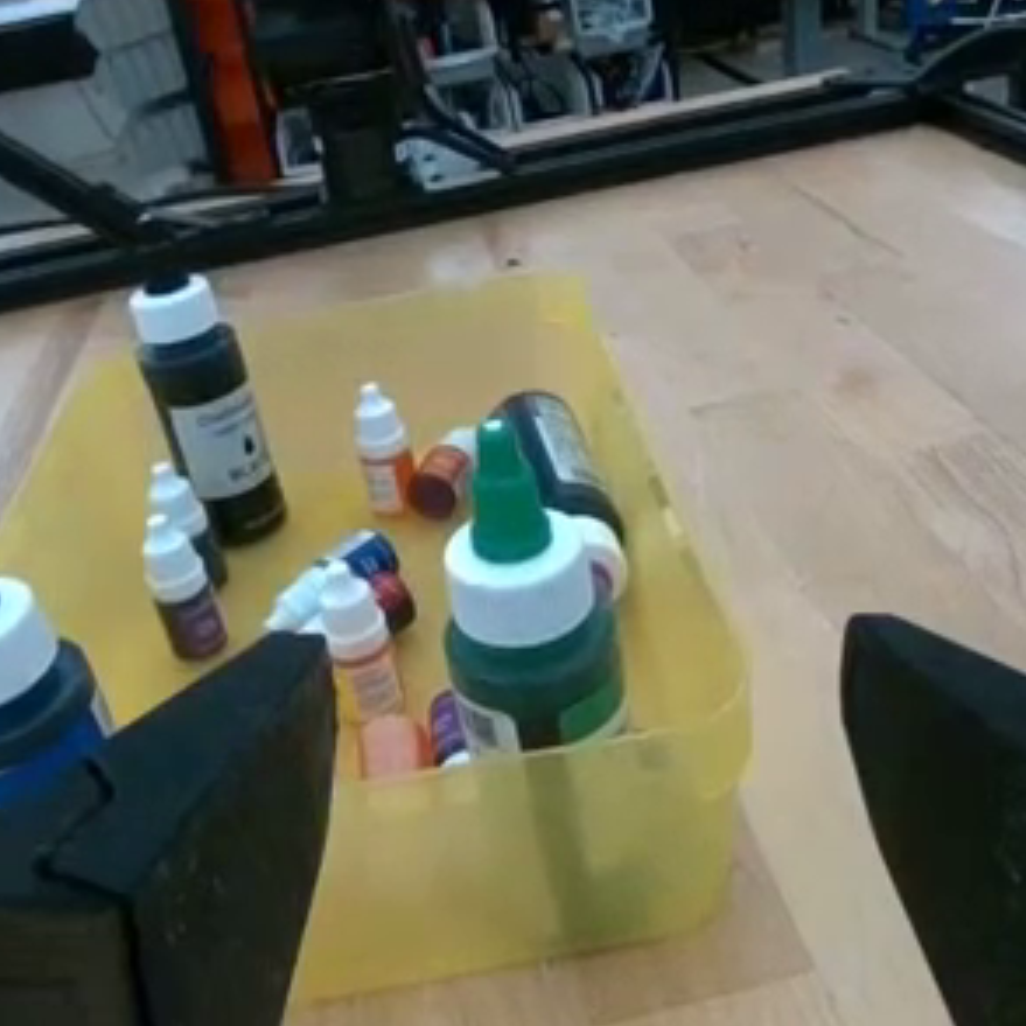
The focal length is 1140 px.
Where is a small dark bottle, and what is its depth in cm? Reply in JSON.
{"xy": [187, 341], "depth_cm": 36.7}
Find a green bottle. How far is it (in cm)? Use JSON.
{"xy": [537, 681], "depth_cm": 19.3}
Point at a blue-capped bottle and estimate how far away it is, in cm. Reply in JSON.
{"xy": [15, 723], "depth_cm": 20.8}
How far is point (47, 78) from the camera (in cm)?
347.7
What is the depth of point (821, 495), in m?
0.384
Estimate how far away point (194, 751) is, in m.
0.075
